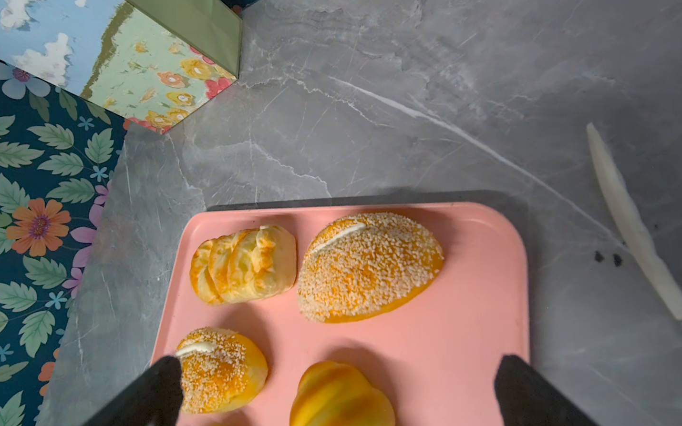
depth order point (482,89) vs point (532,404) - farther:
point (482,89)
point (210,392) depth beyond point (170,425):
170 millimetres
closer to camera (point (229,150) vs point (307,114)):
point (307,114)
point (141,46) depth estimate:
389 millimetres
